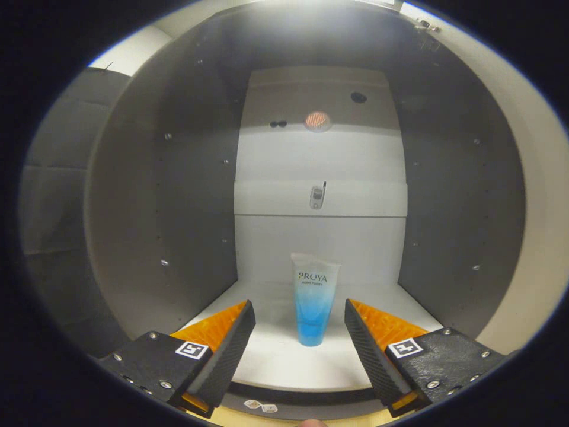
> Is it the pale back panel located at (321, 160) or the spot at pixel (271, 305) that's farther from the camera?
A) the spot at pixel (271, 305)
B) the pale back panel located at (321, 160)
B) the pale back panel located at (321, 160)
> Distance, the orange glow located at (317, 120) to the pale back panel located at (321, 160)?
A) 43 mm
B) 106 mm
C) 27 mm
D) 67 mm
B) 106 mm
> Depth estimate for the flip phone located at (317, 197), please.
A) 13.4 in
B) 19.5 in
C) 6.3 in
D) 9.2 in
A) 13.4 in
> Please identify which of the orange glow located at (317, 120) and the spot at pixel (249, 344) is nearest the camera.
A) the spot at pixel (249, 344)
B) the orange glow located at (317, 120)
A) the spot at pixel (249, 344)
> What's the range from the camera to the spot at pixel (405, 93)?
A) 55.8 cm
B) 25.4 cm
B) 25.4 cm
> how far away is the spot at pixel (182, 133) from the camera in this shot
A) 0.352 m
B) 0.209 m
B) 0.209 m
